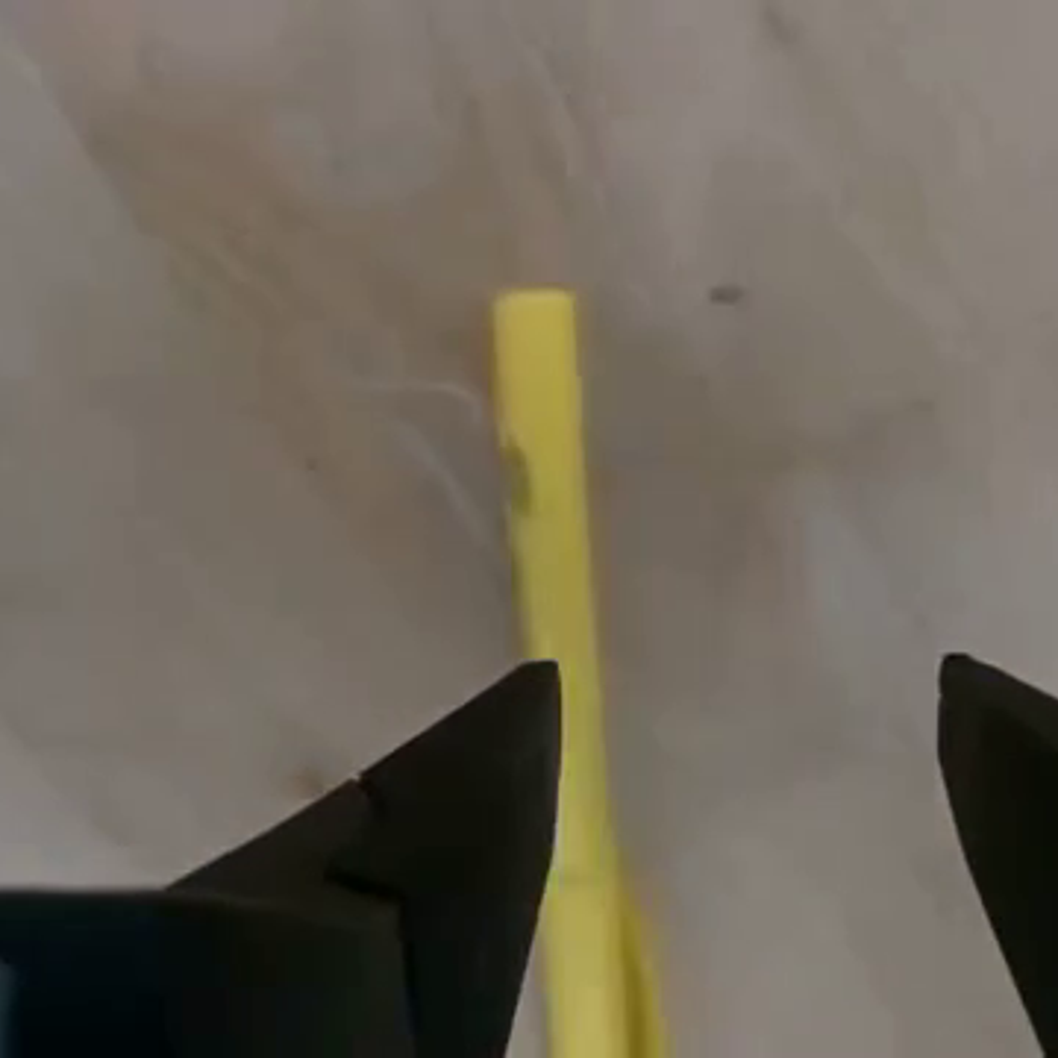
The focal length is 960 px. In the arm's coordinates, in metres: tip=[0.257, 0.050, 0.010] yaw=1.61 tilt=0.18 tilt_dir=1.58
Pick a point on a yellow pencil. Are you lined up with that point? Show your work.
Yellow pencil: at (551, 559)
Where the gripper would land: (705, 614)
Error right in the picture ≈ -0.021 m
Error up in the picture ≈ 0.011 m
Picture right, in the arm's axes = (cos(yaw), sin(yaw)) = (cos(1.61), sin(1.61)) = (-0.039, 0.999)
Picture up, in the arm's axes = (-sin(yaw), cos(yaw)) = (-0.999, -0.039)
Move = error right × picture right + error up × picture up = -0.021 × (-0.039, 0.999) + 0.011 × (-0.999, -0.039) = (-0.010, -0.021) m
Goal = tip + move = (0.257, 0.050) + (-0.010, -0.021) = (0.247, 0.029) m
Length of the move = √((-0.010)² + (-0.021)²) = 0.023 m
Lined up (within 0.02 m)? 0.023 ≥ 0.02, so no
